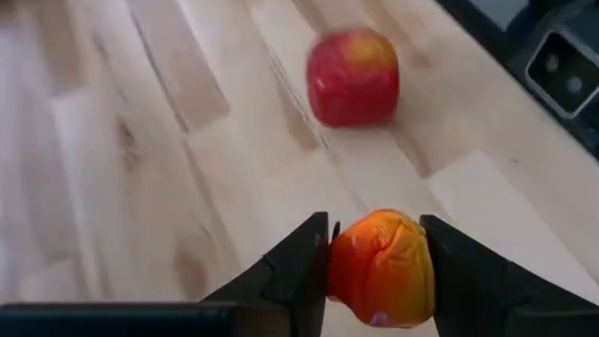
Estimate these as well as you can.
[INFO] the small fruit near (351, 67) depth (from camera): 20.1 cm
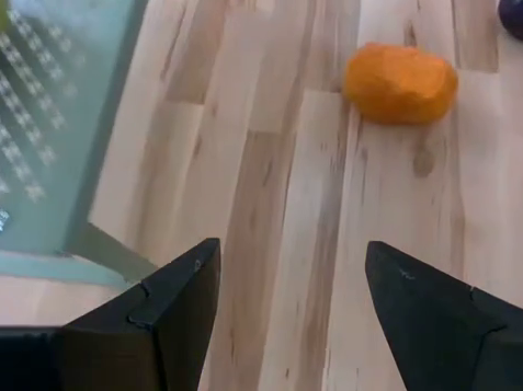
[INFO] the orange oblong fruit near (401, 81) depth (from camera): 27.4 cm
